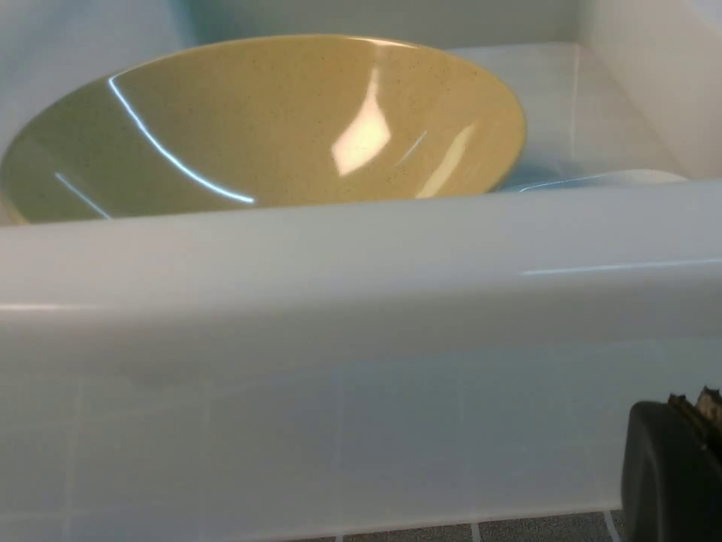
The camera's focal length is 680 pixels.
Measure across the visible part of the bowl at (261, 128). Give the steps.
Physical size ~ 22.1 cm
Opposite edges: (13, 139), (521, 106)
Apparent size = sqrt((521 - 13)**2 + (139 - 106)**2) = 509 px
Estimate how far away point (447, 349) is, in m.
0.137
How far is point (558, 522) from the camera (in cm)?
23.8
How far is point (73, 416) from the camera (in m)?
0.159
